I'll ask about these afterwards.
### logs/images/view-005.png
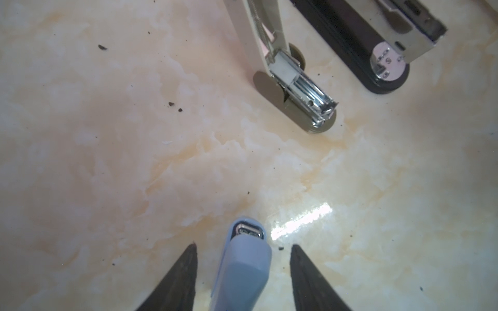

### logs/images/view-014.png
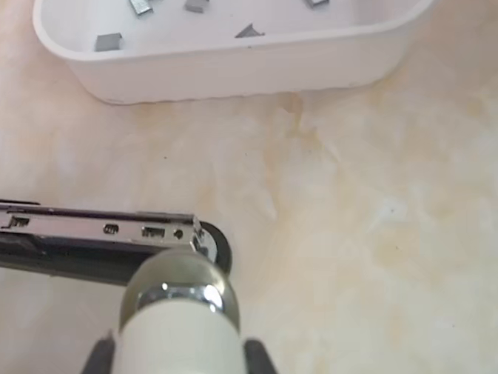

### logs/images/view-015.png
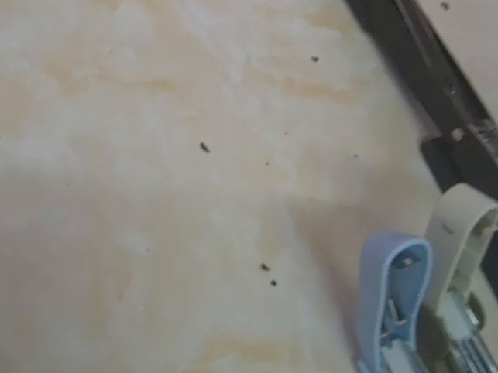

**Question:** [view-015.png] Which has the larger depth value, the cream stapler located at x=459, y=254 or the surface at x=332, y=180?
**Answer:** The surface at x=332, y=180 is the more distant one.

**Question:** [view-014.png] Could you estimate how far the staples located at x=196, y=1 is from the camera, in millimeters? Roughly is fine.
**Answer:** Its depth is about 357 mm.

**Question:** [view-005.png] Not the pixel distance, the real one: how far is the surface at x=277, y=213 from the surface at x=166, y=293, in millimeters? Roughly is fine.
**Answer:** Roughly 89 mm in a straight line.

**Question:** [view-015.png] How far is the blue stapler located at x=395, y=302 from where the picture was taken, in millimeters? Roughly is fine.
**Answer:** Around 258 mm.

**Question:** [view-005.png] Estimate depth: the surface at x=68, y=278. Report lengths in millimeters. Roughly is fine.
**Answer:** 123 mm.

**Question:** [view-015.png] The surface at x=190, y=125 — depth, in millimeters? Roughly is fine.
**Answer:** 280 mm, roughly.

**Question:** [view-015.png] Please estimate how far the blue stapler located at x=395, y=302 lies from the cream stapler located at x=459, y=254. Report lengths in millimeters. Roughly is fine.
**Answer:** It comes to 33 mm.

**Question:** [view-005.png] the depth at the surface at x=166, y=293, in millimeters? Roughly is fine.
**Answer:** Its depth is about 63 mm.

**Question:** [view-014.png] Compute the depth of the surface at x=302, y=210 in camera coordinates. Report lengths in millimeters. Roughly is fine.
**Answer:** 294 mm from the camera.

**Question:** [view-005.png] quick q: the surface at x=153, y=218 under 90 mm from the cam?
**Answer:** No

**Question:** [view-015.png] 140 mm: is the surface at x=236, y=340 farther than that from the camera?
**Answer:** Yes

